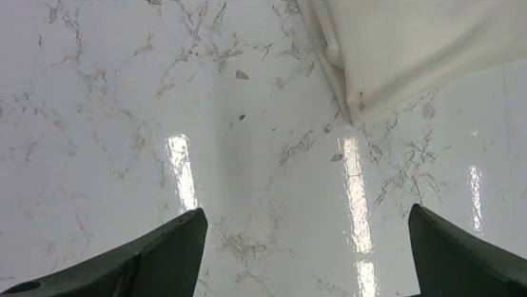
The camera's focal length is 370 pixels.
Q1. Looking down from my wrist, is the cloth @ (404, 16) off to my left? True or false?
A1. False

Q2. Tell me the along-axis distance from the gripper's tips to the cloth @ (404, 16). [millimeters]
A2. About 225 mm.

